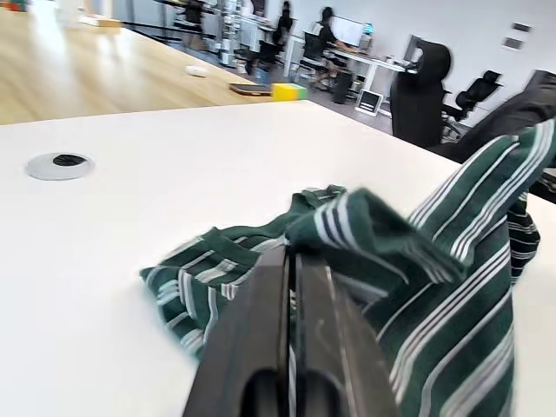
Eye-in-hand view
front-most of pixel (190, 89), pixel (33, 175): pixel (33, 175)
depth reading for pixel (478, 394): 14.0 centimetres
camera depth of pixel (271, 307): 6.4 centimetres
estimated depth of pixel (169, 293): 18.2 centimetres
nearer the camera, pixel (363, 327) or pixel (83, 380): pixel (363, 327)
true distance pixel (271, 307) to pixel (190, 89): 68.2 centimetres
